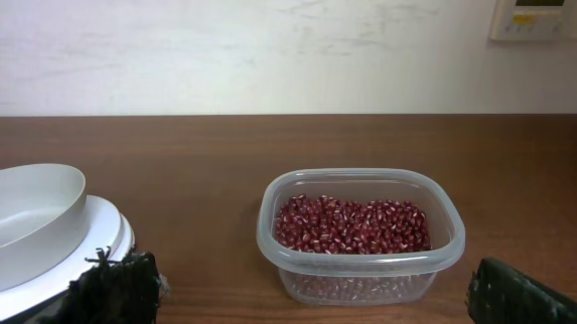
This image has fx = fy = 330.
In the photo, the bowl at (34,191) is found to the left of the gripper.
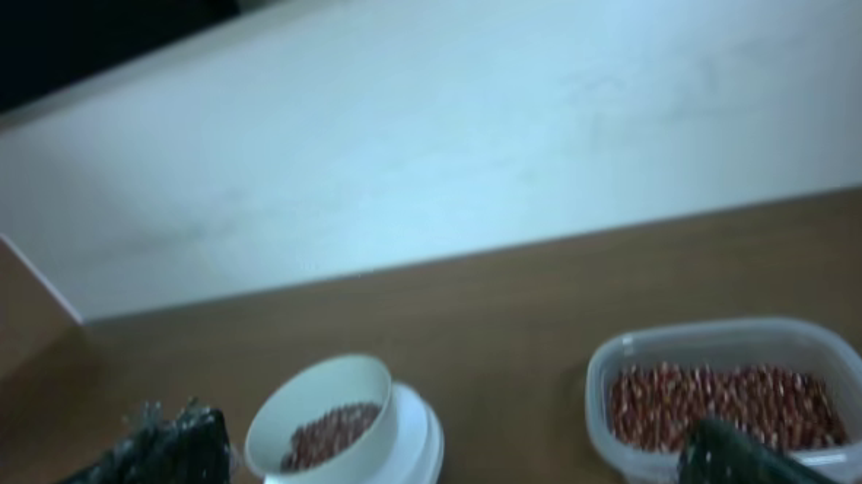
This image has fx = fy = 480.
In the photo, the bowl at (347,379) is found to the left of the gripper.
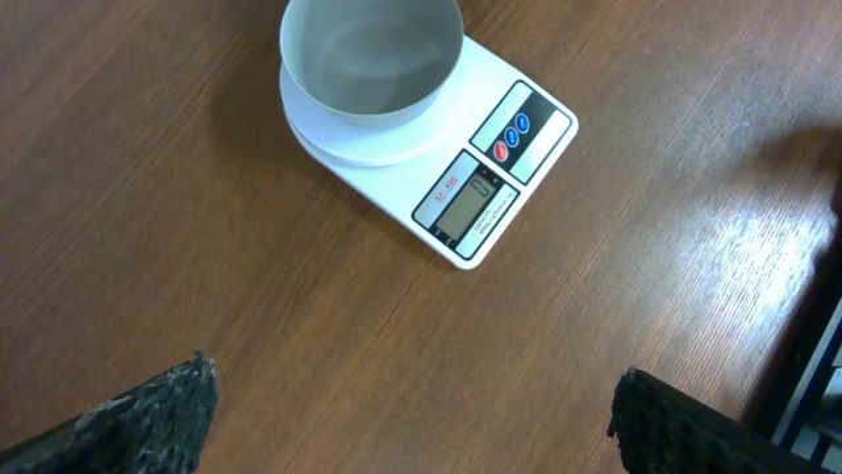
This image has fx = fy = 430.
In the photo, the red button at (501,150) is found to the right of the gripper.
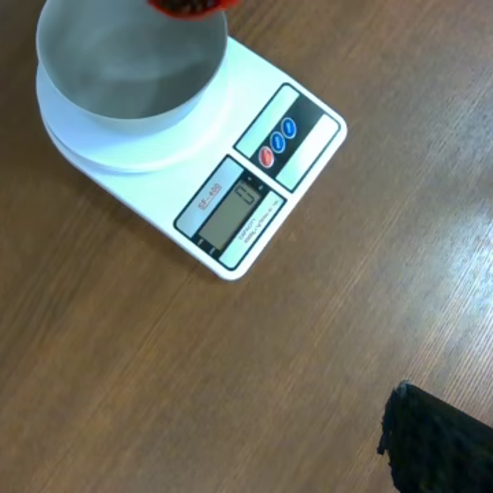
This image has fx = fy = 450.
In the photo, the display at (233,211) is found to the right of the gripper.
